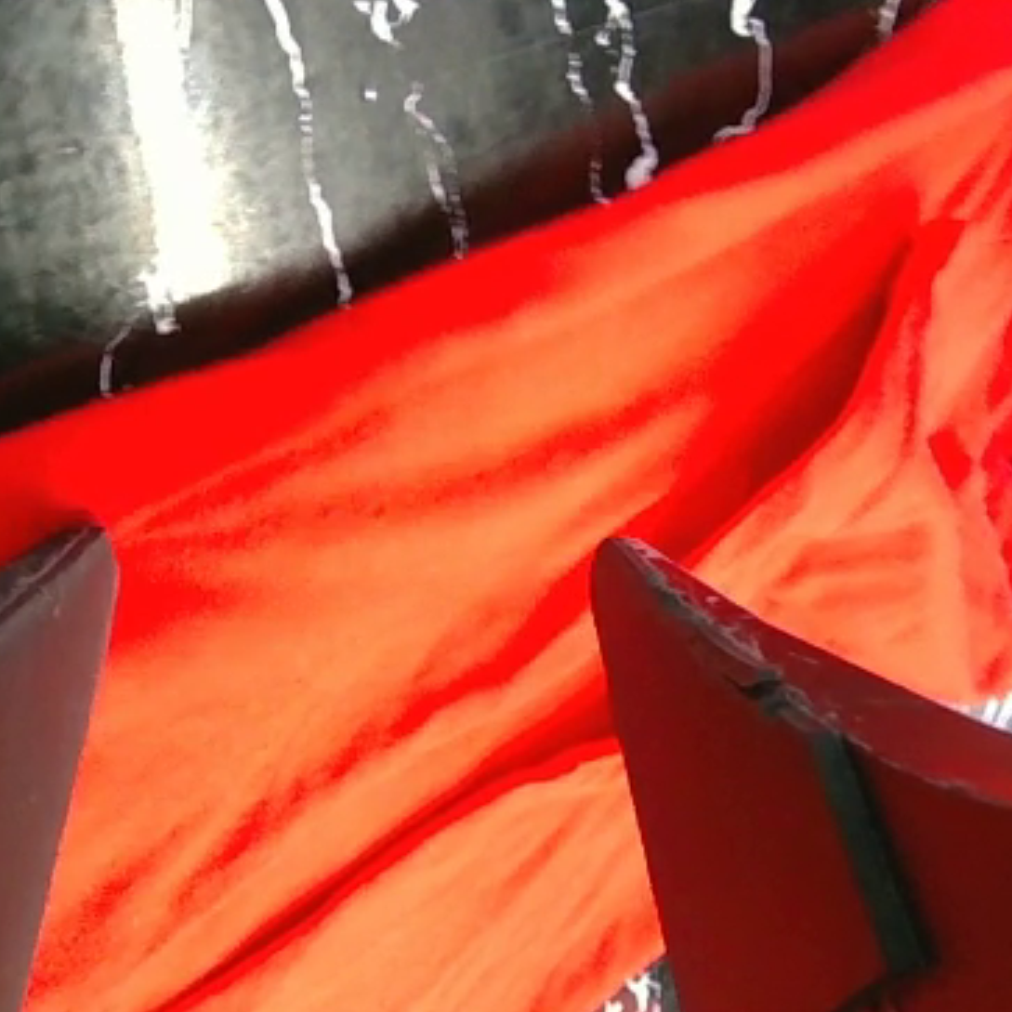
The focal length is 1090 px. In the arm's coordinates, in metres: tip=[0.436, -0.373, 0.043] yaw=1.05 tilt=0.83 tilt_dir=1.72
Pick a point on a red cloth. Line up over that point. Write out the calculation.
Red cloth: at (352, 843)
Going straight down, the gripper lands at: (264, 504)
Error right in the image ≈ 0.022 m
Error up in the image ≈ -0.082 m
Image right, in the arm's axes = (cos(yaw), sin(yaw)) = (cos(1.05), sin(1.05)) = (0.498, 0.867)
Image up, in the arm's axes = (-sin(yaw), cos(yaw)) = (-0.867, 0.498)
Move = error right · image right + error up · image up = 0.022 · (0.498, 0.867) + (-0.082) · (-0.867, 0.498) = (0.082, -0.022) m
Goal = tip + move = (0.436, -0.373) + (0.082, -0.022) = (0.518, -0.395) m
Distance to move = √(0.082² + (-0.022)²) = 0.085 m
Already lined up (within 0.02 m)? 0.085 ≥ 0.02, so no
